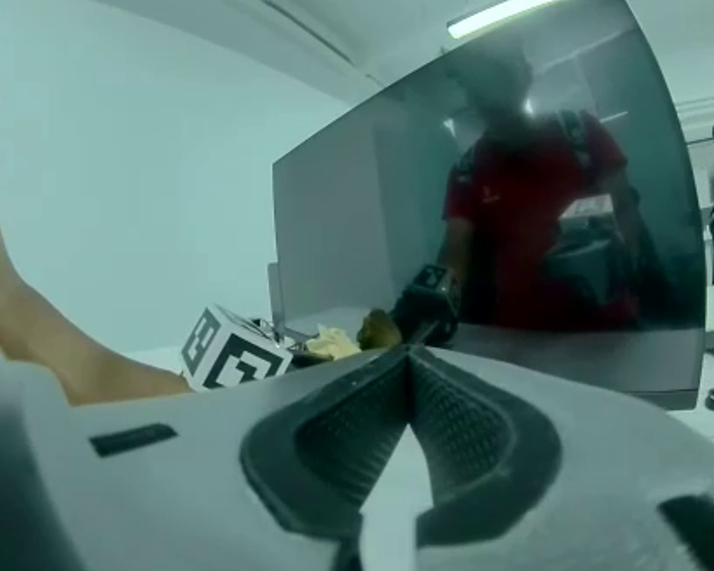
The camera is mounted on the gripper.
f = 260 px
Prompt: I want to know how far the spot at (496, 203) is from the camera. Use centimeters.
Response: around 20 cm

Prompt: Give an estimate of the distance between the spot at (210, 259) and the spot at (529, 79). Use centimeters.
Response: around 168 cm

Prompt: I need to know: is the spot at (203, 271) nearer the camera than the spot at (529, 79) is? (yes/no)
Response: no

